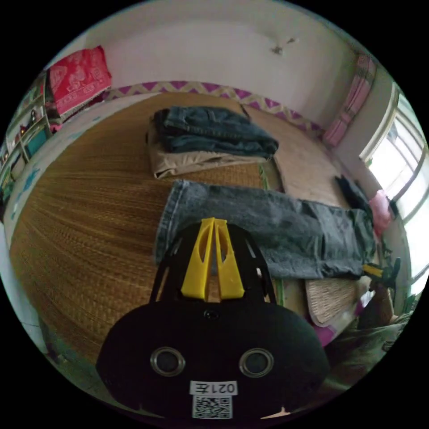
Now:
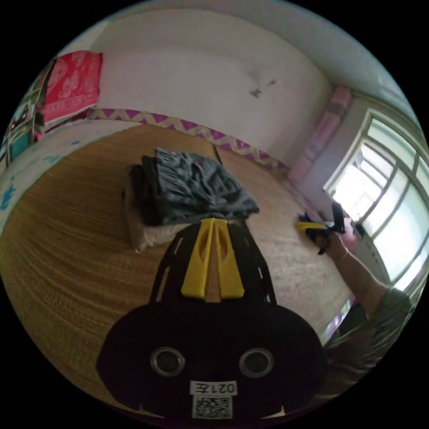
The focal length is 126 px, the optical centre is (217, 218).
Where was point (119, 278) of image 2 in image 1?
[143, 216]
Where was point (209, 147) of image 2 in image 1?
[236, 105]
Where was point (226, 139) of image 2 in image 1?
[253, 98]
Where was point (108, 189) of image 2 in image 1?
[135, 142]
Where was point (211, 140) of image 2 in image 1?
[237, 100]
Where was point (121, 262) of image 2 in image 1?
[147, 200]
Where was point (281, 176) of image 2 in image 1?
[316, 138]
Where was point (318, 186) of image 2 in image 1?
[354, 153]
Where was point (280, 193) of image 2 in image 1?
[316, 152]
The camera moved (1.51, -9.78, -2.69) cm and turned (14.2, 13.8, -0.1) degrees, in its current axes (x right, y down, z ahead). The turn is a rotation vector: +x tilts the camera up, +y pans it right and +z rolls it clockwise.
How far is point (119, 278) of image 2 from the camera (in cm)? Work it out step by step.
Match in image 1: (143, 216)
Lens distortion: too large to triangulate
Depth ~ 24.0 cm
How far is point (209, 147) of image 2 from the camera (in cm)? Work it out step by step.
Match in image 1: (236, 105)
Lens distortion: too large to triangulate
Depth ~ 143.4 cm
